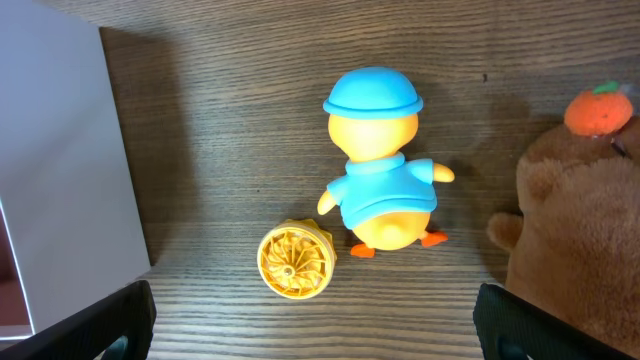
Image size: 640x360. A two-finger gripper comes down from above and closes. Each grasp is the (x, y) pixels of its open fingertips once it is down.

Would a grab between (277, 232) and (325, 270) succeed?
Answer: No

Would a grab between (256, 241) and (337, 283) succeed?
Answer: Yes

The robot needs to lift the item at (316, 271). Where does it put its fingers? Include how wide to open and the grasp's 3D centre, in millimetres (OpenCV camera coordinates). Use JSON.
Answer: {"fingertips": [[258, 223], [344, 281]], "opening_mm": 72, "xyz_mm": [-11, 51, 226]}

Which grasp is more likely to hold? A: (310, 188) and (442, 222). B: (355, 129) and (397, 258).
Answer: A

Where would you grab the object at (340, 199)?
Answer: [[316, 119], [464, 160]]

